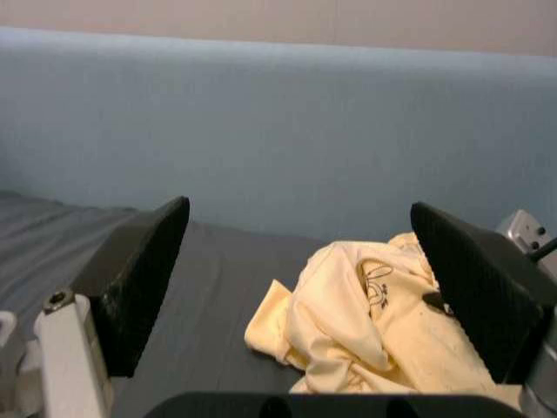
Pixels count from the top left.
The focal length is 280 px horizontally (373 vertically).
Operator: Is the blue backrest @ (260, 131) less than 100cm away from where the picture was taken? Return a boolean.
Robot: True
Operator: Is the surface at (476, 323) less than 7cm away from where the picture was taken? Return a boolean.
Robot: False
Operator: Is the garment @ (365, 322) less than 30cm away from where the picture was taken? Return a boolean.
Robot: False
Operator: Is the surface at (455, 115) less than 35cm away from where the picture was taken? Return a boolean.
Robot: False
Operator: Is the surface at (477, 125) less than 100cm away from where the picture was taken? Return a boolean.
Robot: True
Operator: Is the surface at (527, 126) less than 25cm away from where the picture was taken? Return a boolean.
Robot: False
